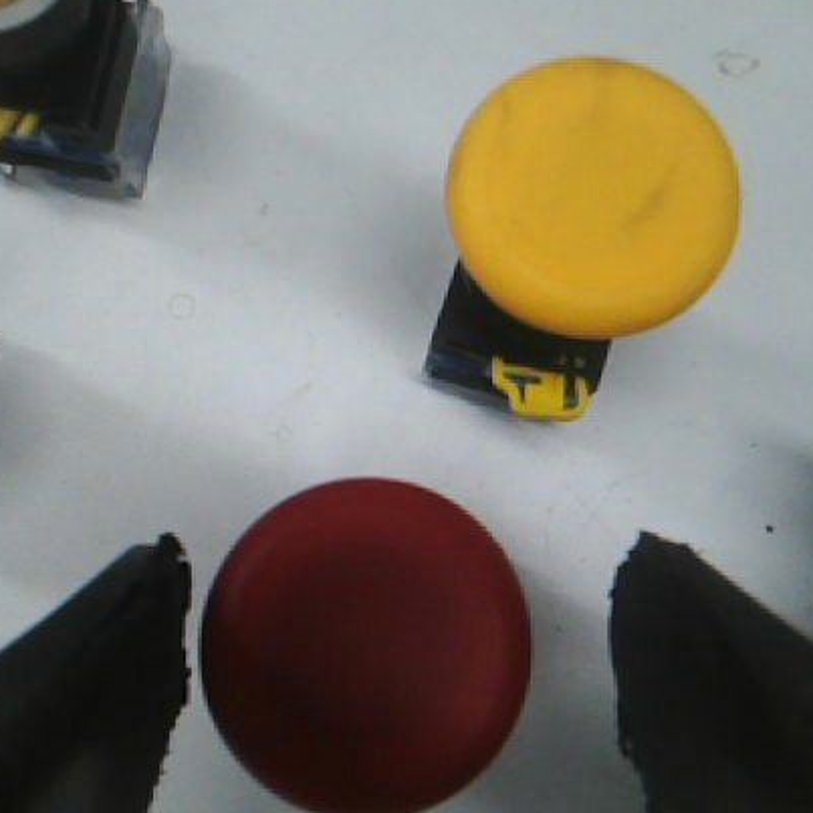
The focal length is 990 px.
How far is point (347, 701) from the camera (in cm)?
11.2
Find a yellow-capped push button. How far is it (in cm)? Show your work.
Location: (592, 188)
Endpoints: (448, 197), (737, 197)
Size in pixels = 737 - 448 = 289 px
Actual size ≈ 3.7 cm
Depth = focal length · actual size / size in pixels = 990 · 3.7 / 289 = 12.7 cm
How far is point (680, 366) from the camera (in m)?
0.20
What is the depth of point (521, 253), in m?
0.12
